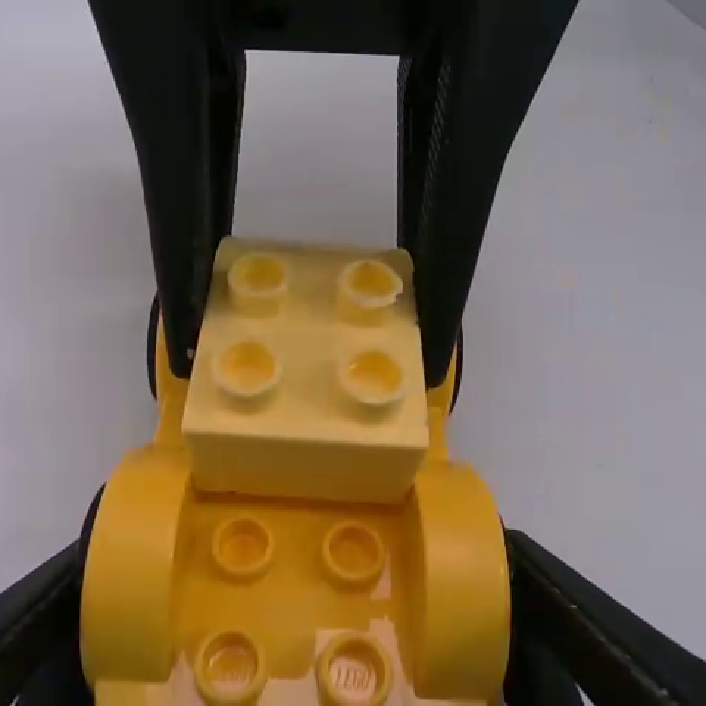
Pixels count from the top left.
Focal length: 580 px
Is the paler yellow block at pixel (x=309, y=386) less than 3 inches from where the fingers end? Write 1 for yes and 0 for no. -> 1
